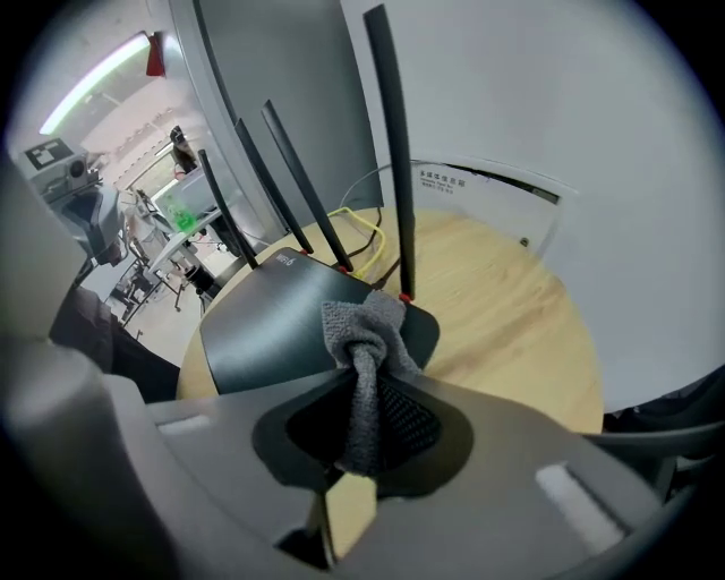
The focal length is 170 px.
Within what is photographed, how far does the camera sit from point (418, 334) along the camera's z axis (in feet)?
0.40

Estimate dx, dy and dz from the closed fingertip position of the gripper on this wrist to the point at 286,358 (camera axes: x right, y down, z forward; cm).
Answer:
(-5.9, 0.7, 2.4)

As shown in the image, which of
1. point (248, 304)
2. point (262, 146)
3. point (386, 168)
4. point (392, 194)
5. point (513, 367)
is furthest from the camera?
point (392, 194)

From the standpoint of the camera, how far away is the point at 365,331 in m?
0.11

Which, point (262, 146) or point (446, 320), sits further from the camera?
point (262, 146)

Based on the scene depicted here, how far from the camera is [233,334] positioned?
15.7 centimetres

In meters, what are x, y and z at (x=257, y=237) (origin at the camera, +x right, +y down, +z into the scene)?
(-0.341, -0.159, 0.486)

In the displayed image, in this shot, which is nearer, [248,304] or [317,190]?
[248,304]

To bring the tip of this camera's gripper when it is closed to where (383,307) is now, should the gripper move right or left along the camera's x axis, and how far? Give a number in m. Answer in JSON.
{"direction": "right", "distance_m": 0.021}

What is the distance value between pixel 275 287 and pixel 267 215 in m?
0.28

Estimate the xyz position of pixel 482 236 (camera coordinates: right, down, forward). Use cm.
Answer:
(19.1, -8.2, 24.0)

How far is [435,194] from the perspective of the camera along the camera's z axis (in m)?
0.32

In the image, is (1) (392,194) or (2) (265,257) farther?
(1) (392,194)

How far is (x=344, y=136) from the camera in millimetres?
430

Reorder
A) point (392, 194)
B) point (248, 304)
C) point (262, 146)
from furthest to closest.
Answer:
point (392, 194), point (262, 146), point (248, 304)

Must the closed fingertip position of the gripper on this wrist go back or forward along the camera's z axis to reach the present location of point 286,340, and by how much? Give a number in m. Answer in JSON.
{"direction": "forward", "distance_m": 0.035}

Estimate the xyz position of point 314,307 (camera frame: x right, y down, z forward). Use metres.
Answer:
(-0.048, 0.020, 0.159)

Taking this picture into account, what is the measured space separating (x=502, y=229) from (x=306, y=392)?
343mm

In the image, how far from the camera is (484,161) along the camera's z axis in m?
0.21

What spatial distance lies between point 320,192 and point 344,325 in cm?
48.3

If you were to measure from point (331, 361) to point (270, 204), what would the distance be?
0.41 m

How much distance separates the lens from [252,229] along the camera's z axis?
477 mm

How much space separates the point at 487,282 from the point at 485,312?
0.04 m

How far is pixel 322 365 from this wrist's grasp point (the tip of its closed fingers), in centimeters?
2.9

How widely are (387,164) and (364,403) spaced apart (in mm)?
473

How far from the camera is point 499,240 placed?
0.742 ft

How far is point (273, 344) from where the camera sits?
0.14 meters
